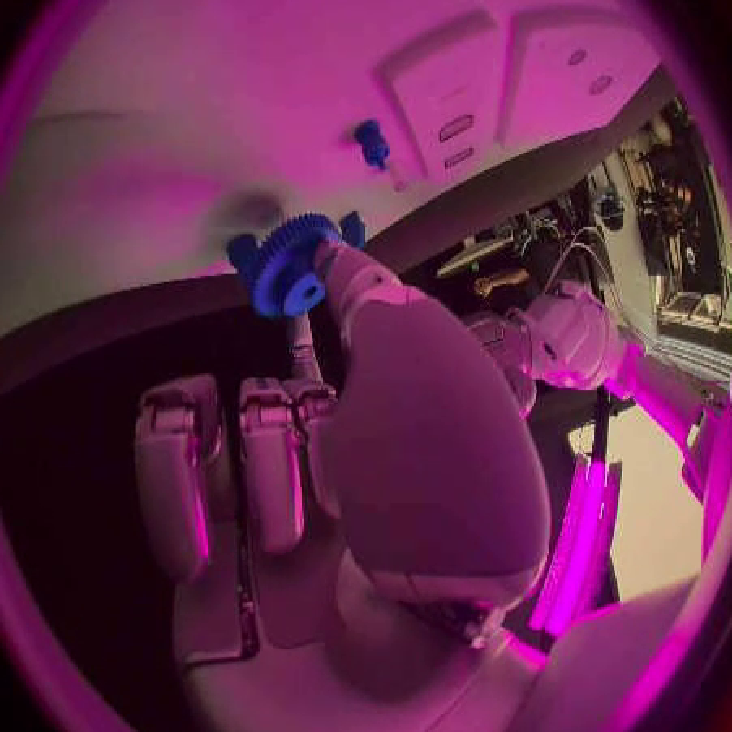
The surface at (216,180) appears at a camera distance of 75 mm.
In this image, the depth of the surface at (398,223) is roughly 252 mm.
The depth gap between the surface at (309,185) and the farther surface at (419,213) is 126 mm.
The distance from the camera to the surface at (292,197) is 120 mm.
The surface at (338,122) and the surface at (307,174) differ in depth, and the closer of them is the surface at (338,122).
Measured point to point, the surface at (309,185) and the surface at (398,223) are 164 mm apart.
